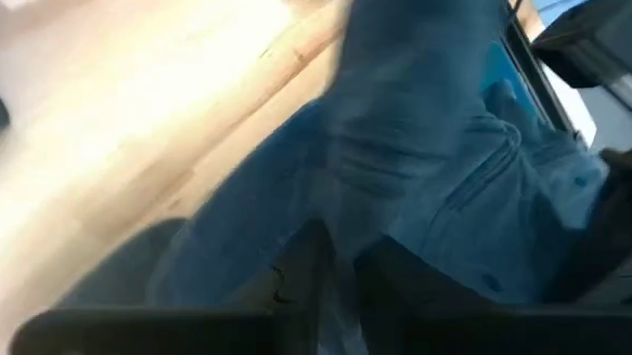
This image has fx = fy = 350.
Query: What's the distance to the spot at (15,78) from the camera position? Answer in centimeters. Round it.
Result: Roughly 20 cm
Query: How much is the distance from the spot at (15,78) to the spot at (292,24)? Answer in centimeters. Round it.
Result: Roughly 21 cm
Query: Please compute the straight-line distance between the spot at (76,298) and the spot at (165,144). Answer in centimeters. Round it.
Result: Roughly 11 cm
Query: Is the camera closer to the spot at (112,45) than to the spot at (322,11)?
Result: Yes
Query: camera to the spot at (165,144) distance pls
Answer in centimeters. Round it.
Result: Roughly 24 cm
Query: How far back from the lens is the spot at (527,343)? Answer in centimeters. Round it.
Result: Roughly 4 cm
